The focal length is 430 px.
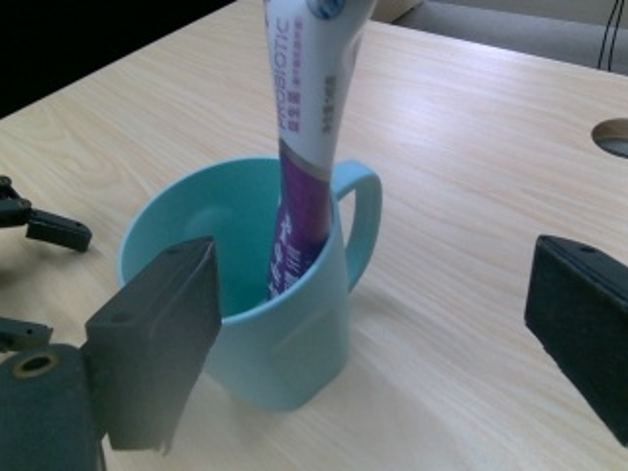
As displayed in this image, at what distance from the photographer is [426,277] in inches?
9.95

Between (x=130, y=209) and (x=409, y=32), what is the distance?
13.72 inches

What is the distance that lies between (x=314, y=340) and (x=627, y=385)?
0.119 metres

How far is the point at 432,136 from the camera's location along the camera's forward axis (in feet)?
1.115

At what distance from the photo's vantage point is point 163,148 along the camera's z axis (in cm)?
40.1

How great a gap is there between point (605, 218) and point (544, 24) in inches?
52.60

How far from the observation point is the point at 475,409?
0.199 m

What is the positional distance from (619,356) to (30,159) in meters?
0.498

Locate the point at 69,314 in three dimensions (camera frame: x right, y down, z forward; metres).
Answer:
(-0.161, 0.053, 0.288)

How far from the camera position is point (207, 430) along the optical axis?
21.7 cm

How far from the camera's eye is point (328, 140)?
120mm

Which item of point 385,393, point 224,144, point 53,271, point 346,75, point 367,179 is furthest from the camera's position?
point 224,144

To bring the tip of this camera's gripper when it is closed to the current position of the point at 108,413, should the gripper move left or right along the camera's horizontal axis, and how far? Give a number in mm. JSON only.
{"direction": "left", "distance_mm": 46}

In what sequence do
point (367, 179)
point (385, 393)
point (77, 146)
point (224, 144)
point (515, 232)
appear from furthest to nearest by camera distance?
point (77, 146), point (224, 144), point (515, 232), point (385, 393), point (367, 179)

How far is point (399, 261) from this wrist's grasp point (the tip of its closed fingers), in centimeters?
15.8

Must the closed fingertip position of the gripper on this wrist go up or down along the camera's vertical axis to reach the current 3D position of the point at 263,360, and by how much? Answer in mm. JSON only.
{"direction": "down", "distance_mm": 38}

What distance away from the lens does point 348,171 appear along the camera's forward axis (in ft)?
0.626

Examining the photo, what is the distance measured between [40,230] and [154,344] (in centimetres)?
29.1

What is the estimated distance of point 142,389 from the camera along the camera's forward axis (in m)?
0.066

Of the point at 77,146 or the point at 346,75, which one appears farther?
the point at 77,146

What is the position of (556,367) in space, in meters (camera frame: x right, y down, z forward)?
(0.120, 0.065, 0.204)

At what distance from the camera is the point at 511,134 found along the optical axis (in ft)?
1.066

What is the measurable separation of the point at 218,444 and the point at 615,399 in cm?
18.9

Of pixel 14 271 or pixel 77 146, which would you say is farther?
pixel 77 146

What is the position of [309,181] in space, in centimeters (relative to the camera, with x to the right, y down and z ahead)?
(-0.1, -1.6, 12.8)

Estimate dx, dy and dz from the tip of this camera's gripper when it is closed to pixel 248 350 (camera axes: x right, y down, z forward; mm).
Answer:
(-38, 32, 41)

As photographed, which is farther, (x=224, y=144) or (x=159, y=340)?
(x=224, y=144)
